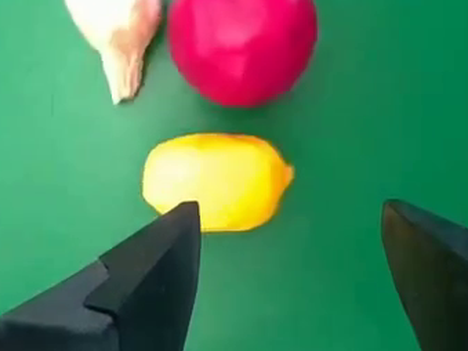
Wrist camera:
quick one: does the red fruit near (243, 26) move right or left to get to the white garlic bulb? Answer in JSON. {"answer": "left"}
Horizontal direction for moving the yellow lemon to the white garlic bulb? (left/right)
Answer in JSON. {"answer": "left"}
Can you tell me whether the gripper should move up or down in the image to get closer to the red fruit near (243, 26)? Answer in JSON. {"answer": "up"}
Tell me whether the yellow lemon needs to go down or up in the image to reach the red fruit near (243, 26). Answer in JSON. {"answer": "up"}
